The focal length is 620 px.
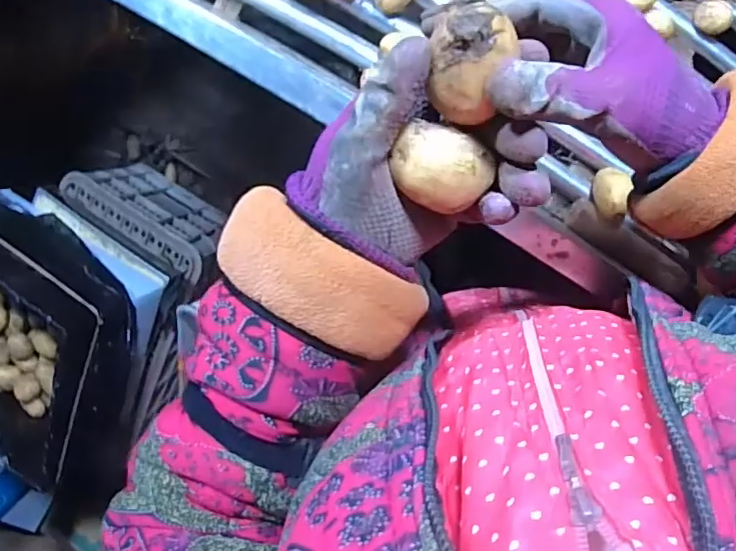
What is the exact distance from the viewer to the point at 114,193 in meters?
1.113

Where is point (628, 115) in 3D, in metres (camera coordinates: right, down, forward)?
(0.108, -0.071, 0.242)

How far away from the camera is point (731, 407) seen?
19.1cm

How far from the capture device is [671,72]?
0.793 ft

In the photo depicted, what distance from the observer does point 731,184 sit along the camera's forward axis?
0.238 meters

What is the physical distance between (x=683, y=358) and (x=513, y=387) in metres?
0.073

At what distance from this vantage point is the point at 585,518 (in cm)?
17.0

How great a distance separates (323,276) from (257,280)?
0.033 meters

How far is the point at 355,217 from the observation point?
280 mm

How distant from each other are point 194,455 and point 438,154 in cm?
19.2

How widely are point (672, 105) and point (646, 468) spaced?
16.0cm

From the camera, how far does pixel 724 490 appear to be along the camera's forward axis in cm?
16.3

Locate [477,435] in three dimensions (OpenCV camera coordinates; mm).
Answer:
(41, 61, 230)

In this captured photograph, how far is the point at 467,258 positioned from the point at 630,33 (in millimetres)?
414

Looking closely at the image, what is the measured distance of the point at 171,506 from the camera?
297 millimetres

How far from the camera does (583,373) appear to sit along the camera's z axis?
0.760ft

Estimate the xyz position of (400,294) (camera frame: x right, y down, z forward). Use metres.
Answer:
(0.016, 0.009, 0.300)
